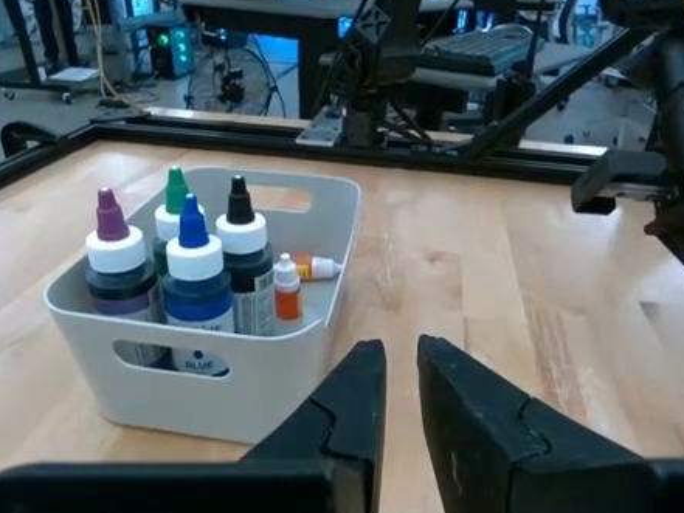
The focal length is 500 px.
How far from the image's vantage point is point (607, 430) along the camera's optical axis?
0.287 metres

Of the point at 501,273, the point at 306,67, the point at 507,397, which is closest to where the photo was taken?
the point at 507,397

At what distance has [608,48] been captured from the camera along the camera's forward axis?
0.533m

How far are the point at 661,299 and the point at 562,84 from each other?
285 millimetres

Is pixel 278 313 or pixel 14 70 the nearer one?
pixel 278 313

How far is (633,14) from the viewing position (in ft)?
1.102

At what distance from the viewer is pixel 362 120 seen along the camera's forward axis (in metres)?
0.644

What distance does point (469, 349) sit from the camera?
34.7 centimetres

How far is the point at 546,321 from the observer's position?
0.377m

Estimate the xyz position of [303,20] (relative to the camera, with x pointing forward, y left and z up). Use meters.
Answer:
(1.009, 0.077, 0.471)

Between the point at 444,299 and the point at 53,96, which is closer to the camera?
the point at 444,299

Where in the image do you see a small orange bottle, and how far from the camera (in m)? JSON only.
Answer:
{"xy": [287, 285], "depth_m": 0.344}

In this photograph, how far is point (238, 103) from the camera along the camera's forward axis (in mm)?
3272

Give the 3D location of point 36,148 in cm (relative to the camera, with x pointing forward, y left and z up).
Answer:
(62.4, 37.8, 13.4)

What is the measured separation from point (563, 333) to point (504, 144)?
340 mm

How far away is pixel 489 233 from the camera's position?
0.501 metres

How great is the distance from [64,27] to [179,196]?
4758mm

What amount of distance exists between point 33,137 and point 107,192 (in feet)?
1.611
